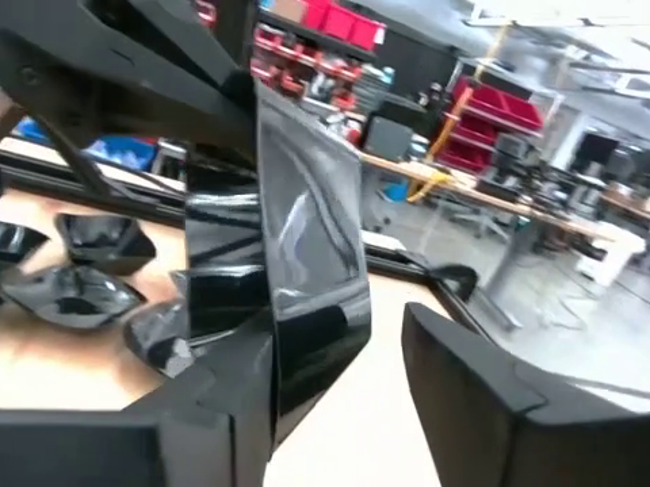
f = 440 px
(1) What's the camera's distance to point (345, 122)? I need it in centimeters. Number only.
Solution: 226.5
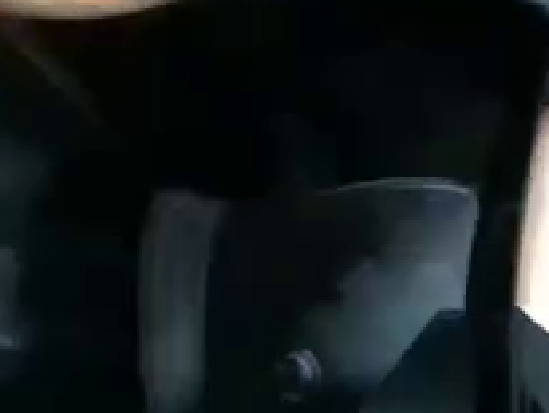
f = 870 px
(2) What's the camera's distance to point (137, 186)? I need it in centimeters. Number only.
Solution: 16.3
